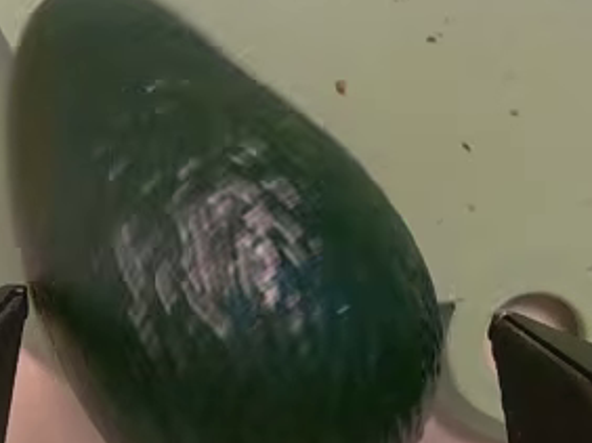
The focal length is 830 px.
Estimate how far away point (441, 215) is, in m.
0.161
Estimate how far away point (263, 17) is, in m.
0.156
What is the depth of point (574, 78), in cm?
15.4
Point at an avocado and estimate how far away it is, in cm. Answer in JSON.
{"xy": [234, 292], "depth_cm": 10.3}
